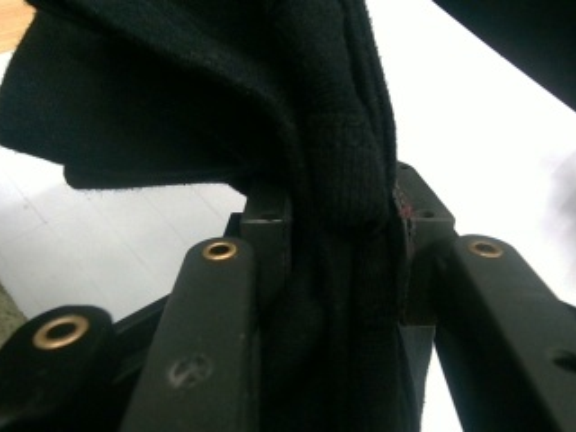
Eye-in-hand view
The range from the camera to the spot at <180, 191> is 29.3 cm.
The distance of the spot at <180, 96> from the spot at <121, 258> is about 19.8 cm.
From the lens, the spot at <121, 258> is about 26.3 cm away.
